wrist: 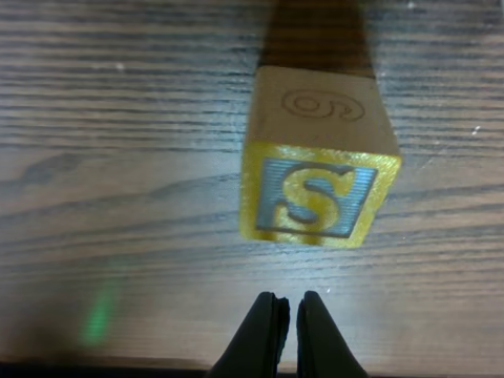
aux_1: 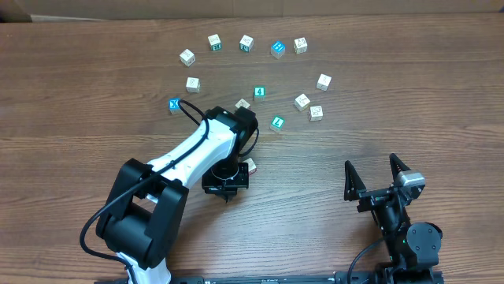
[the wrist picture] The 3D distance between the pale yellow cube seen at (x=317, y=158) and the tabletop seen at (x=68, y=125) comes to 3 inches.
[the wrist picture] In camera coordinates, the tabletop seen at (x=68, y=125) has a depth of 4 inches.
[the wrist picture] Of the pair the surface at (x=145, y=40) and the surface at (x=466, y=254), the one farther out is the surface at (x=466, y=254).
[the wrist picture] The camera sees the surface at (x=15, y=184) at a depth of 5 inches.
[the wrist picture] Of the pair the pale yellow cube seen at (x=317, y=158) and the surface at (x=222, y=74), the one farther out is the surface at (x=222, y=74).
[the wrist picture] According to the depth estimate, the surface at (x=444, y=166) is 4 inches from the camera.
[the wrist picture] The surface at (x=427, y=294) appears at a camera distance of 6 inches.
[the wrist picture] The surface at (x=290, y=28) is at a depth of 3 inches.
